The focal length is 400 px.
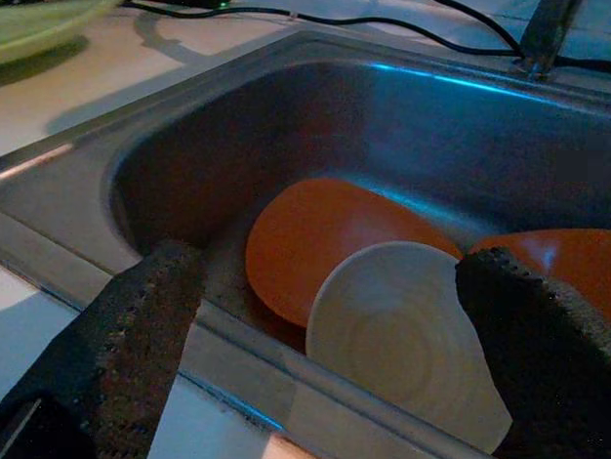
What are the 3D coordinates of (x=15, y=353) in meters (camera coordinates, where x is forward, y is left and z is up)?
(0.143, 0.106, -0.045)

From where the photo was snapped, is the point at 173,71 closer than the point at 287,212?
Yes

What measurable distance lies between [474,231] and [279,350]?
0.353m

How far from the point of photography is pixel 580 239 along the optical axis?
0.342 meters

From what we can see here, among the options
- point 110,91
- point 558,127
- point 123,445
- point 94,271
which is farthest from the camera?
point 558,127

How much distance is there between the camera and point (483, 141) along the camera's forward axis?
0.395 m

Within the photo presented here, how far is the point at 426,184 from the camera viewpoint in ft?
1.462

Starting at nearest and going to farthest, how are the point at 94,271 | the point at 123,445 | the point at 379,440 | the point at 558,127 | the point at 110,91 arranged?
the point at 123,445
the point at 379,440
the point at 94,271
the point at 110,91
the point at 558,127

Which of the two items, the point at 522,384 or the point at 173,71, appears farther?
the point at 173,71

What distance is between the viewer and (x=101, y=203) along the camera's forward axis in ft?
0.686

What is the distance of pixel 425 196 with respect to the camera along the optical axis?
1.483 feet

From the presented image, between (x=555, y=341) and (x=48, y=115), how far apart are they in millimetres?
316

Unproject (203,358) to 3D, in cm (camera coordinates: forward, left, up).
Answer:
(14.0, 3.7, -4.6)

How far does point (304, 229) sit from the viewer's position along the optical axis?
422 millimetres

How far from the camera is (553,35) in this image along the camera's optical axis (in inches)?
13.82

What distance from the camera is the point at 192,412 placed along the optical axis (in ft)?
0.415

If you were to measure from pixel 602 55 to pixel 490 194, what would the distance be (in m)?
0.177

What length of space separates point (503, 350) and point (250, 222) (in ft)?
1.157

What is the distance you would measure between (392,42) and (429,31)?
0.043 m

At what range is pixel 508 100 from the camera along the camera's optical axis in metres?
0.369

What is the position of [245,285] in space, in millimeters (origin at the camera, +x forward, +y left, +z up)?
(378, 59, -54)

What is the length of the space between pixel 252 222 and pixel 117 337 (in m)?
0.362

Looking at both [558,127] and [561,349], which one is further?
[558,127]
